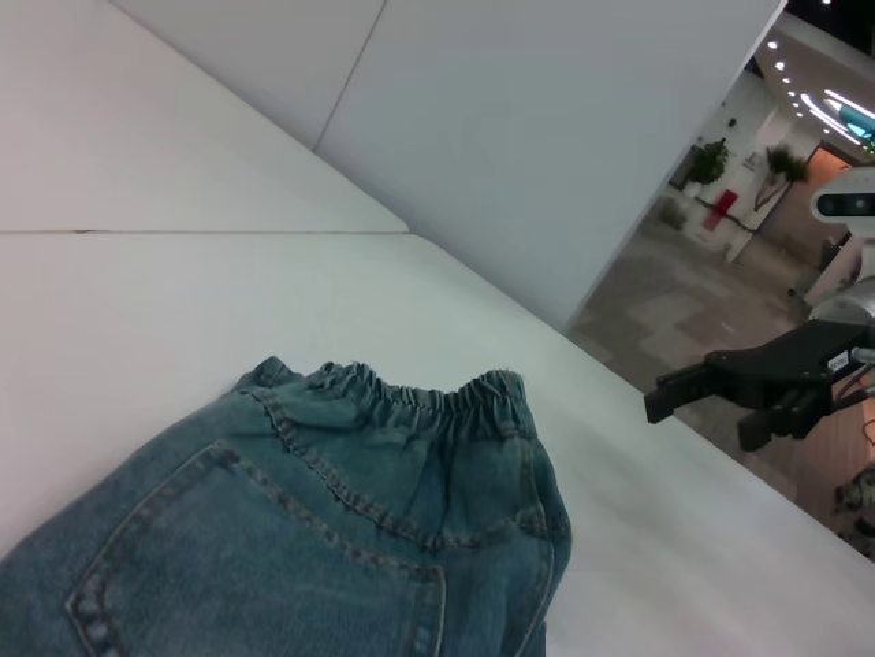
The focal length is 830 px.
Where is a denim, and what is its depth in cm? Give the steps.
Pixel: (330, 512)
Edges: (69, 507), (562, 507)
Span in pixels = 562 - 69 = 493 px
Real span ≈ 21.2 cm
Depth = focal length · real span / span in pixels = 830 · 21.2 / 493 = 35.7 cm
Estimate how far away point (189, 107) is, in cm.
92.6
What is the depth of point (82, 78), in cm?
82.0
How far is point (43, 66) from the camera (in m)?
0.793
